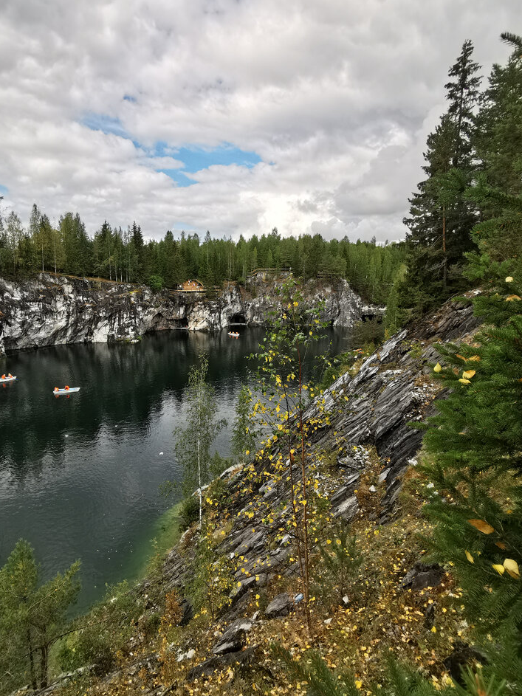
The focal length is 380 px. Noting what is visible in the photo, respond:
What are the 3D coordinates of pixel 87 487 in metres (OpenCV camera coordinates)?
(-15.28, 12.25, 32.16)

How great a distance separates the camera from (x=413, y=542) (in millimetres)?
9726

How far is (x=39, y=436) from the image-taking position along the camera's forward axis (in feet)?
135

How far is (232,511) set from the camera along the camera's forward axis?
73.3ft

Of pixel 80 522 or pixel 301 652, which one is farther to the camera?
pixel 80 522

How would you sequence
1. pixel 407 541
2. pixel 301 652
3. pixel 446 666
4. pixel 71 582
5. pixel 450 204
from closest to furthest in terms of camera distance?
1. pixel 446 666
2. pixel 301 652
3. pixel 407 541
4. pixel 71 582
5. pixel 450 204

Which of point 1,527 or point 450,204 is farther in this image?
point 1,527

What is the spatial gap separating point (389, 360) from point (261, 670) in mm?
18243

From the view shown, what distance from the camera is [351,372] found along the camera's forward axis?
85.6 ft

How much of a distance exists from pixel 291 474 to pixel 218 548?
12319 millimetres

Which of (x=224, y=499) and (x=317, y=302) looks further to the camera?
(x=224, y=499)

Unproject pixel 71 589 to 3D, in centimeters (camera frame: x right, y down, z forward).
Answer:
(-757, 959, 1460)

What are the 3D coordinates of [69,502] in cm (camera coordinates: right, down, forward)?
(-1583, 1269, 3006)

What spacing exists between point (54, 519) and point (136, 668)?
2170 cm

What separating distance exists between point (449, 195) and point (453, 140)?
69.7ft

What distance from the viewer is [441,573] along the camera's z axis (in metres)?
8.15

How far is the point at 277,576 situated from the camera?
1209 cm

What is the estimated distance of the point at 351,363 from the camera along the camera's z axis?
3367cm

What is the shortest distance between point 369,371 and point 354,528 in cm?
1249

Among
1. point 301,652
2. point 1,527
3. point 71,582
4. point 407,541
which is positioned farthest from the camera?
point 1,527

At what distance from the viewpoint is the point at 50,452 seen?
38.0 m

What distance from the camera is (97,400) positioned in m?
52.6

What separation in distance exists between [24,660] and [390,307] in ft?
134
